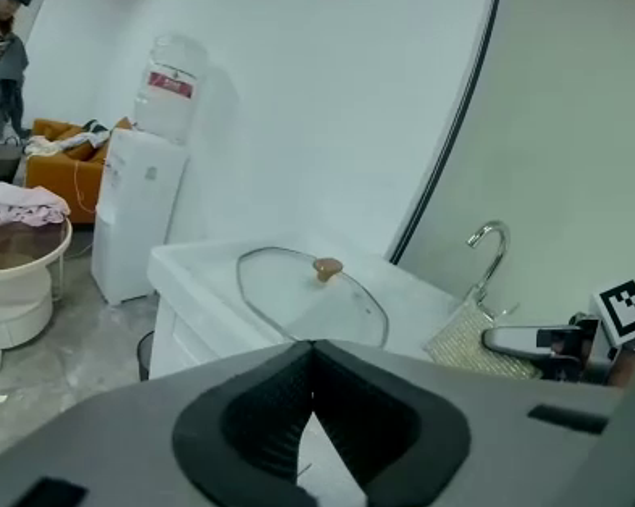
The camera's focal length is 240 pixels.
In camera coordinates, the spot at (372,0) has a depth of 579 millimetres.
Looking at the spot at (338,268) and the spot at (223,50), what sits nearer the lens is the spot at (338,268).
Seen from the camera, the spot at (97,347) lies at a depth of 823 millimetres.
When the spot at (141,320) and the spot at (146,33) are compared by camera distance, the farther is the spot at (146,33).
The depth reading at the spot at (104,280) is 1022 millimetres.
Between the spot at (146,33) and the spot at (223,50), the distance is 1398 millimetres.
